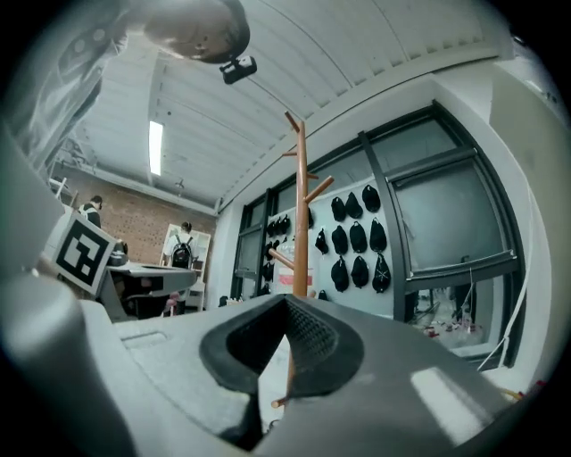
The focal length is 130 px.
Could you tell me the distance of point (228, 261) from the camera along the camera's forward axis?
100.33 inches

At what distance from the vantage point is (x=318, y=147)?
5.012 feet

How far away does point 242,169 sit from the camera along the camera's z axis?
2.348 m

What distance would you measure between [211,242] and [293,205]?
8.041ft

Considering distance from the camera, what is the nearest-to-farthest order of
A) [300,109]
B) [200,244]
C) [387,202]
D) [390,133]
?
[387,202] → [390,133] → [300,109] → [200,244]

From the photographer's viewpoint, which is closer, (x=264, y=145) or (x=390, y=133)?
(x=390, y=133)

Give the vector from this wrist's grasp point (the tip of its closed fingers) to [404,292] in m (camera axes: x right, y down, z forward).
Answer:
(0.778, 0.366, 0.541)

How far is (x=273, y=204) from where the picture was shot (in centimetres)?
235.6

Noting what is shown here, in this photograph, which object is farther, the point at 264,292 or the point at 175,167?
the point at 175,167

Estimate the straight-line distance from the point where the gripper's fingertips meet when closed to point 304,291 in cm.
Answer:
20.6

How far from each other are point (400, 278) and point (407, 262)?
0.412ft

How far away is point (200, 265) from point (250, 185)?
88.18 inches

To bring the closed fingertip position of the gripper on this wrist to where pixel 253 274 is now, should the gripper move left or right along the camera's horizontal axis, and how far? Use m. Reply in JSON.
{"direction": "left", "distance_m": 0.484}

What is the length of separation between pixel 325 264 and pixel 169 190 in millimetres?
4024

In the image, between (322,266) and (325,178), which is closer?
(322,266)

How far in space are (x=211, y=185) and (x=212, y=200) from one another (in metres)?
0.730

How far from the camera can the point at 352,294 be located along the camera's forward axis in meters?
1.007

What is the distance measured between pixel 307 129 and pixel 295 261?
1.727 metres

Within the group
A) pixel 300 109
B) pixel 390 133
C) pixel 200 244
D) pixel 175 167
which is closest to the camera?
pixel 390 133

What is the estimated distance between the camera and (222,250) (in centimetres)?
260.5

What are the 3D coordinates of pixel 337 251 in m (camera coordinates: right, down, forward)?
(0.493, 0.224, 1.197)

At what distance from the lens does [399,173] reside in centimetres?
85.7

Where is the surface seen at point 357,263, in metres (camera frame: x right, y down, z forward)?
(0.603, 0.304, 1.022)

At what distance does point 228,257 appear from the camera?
256.5 centimetres

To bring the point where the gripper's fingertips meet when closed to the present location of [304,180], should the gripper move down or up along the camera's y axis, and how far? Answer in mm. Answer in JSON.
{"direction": "up", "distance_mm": 186}

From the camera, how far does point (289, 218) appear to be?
1878 millimetres

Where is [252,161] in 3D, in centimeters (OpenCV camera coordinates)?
(-54.8, -114.2, 216.6)
